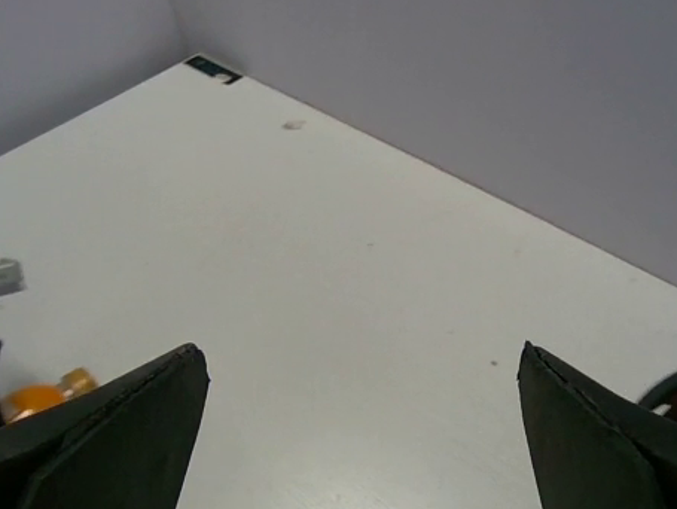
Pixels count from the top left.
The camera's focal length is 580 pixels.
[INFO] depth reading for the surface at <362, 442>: 52 centimetres
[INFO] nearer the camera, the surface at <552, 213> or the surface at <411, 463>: the surface at <411, 463>
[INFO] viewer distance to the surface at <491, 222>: 71 centimetres
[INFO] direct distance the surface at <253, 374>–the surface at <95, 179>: 39 centimetres
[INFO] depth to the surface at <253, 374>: 58 centimetres
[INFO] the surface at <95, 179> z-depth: 80 centimetres
